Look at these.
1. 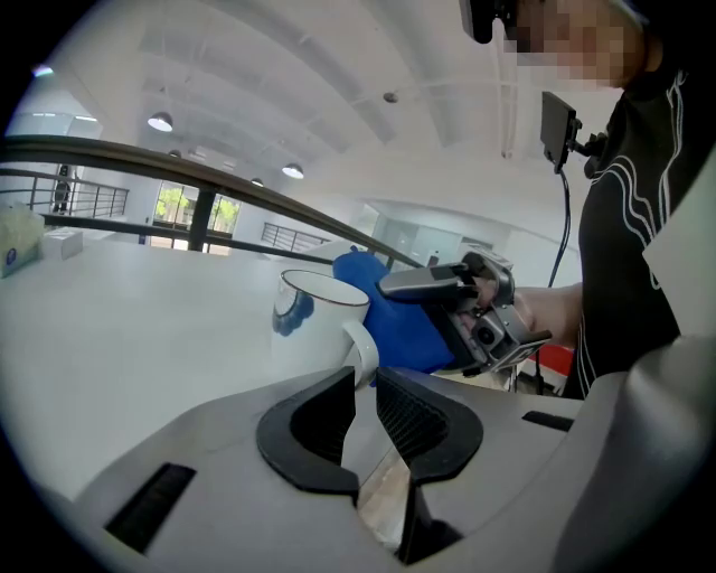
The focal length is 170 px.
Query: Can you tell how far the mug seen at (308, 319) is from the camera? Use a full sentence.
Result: Judging by eye, the mug seen at (308, 319) is 0.13 m from the camera.
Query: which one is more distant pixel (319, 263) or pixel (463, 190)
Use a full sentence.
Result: When pixel (319, 263) and pixel (463, 190) are compared by camera distance, the farther is pixel (463, 190).
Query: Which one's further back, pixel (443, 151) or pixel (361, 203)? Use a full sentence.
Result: Out of pixel (443, 151) and pixel (361, 203), the one further from the camera is pixel (361, 203).
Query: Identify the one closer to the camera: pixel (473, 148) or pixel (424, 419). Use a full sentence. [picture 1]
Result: Pixel (473, 148) and pixel (424, 419) differ in depth, and the closer of them is pixel (424, 419).
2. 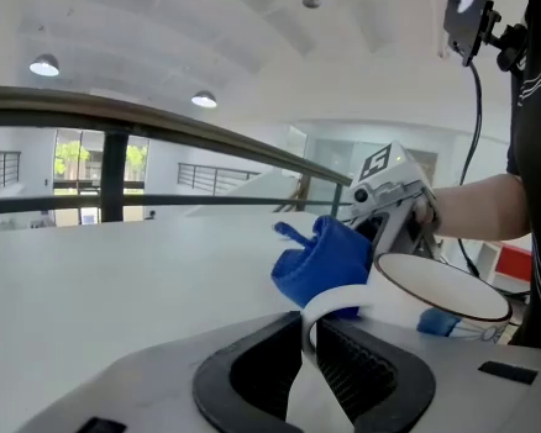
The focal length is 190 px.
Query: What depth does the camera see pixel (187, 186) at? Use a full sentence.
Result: In camera coordinates, pixel (187, 186) has a depth of 6.48 m.
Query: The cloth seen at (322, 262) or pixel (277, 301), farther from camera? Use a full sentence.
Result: In this photo, of the cloth seen at (322, 262) and pixel (277, 301), the more distant one is pixel (277, 301).
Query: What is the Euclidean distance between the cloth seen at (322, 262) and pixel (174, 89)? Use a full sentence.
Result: The distance separating the cloth seen at (322, 262) and pixel (174, 89) is roughly 7.25 m.
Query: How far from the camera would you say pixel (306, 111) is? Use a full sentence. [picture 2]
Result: The distance from the camera to pixel (306, 111) is 3.77 m.
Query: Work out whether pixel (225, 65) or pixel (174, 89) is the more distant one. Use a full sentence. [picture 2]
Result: In terms of distance to the camera, between pixel (225, 65) and pixel (174, 89) the larger belongs to pixel (174, 89).
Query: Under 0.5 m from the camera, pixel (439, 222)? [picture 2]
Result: Yes
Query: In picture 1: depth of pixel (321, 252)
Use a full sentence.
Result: The camera is separated from pixel (321, 252) by 2.84 m.
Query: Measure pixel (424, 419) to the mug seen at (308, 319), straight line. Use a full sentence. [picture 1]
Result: The distance from pixel (424, 419) to the mug seen at (308, 319) is 0.10 m.
